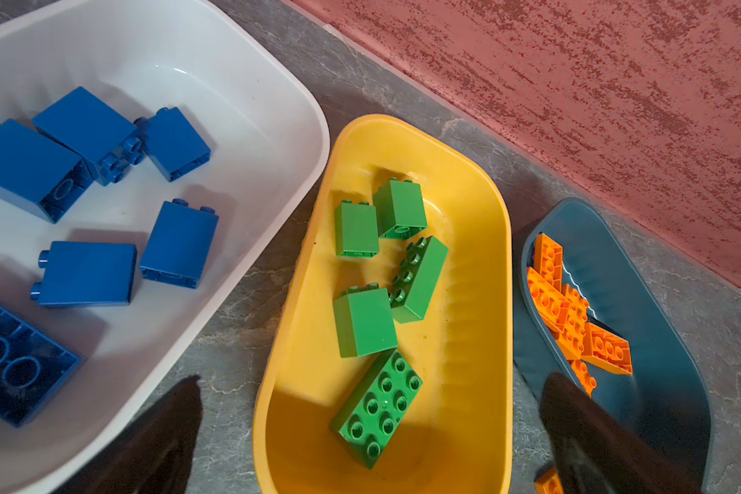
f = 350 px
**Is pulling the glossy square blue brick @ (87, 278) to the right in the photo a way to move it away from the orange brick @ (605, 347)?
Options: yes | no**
no

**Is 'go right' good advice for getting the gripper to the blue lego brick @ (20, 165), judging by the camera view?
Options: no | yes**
no

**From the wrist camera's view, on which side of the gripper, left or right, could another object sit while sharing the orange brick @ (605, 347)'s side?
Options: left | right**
right

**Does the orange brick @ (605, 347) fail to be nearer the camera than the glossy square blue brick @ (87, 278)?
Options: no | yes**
yes

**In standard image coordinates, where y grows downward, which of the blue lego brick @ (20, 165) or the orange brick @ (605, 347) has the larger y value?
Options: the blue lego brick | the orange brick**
the orange brick

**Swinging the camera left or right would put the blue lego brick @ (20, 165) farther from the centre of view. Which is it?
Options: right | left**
right

